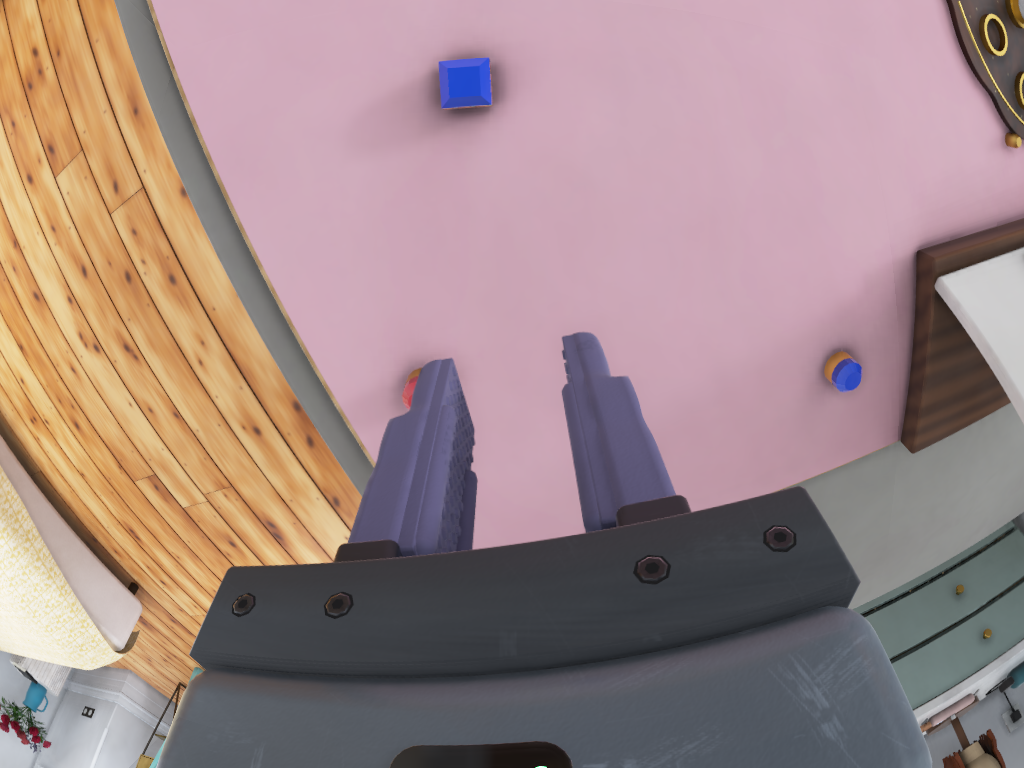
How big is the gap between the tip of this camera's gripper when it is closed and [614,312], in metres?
0.068

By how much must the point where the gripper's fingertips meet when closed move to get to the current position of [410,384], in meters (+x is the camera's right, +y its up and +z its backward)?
(-0.043, 0.000, -0.046)

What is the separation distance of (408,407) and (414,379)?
12mm

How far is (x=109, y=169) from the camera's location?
0.855 m

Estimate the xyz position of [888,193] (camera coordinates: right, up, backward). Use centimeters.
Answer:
(17.1, 8.7, -16.7)

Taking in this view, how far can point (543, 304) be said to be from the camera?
19.7 cm

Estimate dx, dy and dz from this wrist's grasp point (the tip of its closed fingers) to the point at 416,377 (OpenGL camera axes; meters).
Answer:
(-0.041, 0.003, -0.049)

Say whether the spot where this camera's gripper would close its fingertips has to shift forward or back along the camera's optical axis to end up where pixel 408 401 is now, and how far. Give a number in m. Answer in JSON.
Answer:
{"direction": "forward", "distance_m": 0.047}

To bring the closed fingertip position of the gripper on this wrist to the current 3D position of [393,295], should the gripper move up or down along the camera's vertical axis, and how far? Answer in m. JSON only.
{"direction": "up", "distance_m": 0.036}

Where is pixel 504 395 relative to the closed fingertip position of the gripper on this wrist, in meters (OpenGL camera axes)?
(-0.005, -0.005, -0.064)

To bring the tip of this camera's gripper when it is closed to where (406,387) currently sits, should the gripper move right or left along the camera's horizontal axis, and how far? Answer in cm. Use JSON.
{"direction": "left", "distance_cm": 4.5}

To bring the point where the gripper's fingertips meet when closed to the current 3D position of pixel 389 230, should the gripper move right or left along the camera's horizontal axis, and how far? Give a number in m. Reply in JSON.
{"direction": "left", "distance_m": 0.048}

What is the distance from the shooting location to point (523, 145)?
16.5cm

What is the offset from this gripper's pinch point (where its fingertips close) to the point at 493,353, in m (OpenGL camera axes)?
(-0.009, 0.013, -0.054)

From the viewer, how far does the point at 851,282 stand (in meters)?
0.190

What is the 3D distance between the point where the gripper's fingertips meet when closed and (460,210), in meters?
0.073

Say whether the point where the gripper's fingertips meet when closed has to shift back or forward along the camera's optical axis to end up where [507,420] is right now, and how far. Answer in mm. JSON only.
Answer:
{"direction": "forward", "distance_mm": 71}

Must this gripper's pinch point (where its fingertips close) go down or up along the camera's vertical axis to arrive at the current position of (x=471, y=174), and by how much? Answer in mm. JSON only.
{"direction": "up", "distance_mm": 78}

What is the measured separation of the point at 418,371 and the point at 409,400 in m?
0.014
